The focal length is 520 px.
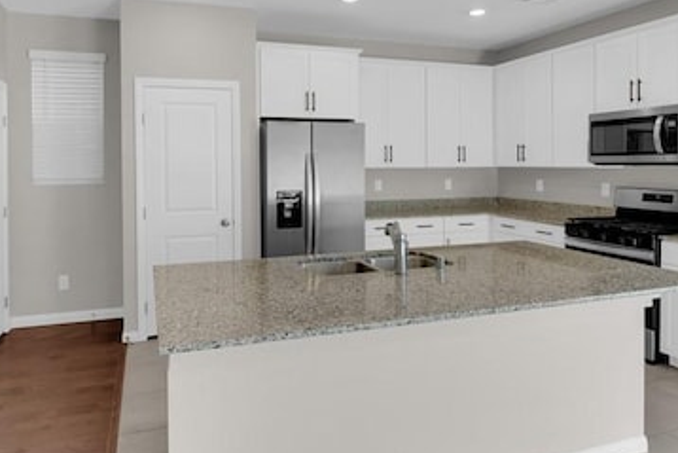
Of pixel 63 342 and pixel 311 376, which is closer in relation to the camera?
pixel 311 376

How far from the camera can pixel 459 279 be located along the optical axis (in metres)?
2.23

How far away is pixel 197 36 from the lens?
3.77 meters

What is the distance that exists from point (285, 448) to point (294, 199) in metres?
2.36

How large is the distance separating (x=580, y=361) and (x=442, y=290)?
828mm

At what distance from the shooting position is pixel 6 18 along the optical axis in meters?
3.79

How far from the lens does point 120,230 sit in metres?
4.37

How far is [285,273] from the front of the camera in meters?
2.30

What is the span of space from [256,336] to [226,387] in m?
0.39

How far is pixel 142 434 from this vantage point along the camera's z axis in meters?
2.67

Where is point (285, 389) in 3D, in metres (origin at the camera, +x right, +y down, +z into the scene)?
(-0.20, 0.57, 1.91)

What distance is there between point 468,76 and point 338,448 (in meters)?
4.18

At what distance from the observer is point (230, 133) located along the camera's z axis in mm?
3968

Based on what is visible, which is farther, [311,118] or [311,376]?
[311,118]

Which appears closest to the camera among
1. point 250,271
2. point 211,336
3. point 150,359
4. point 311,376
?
point 211,336

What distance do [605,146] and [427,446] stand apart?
10.1 feet

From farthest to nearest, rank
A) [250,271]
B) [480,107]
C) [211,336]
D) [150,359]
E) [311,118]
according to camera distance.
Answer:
[480,107] > [311,118] > [150,359] > [250,271] > [211,336]

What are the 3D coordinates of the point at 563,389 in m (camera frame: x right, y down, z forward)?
(0.95, 0.68, 2.40)

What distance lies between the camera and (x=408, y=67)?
4967 mm

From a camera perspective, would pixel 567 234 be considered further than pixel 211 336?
Yes

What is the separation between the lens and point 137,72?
11.9 ft

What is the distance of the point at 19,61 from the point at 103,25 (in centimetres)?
72

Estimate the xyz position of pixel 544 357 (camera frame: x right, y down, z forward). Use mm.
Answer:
(856, 535, 2341)
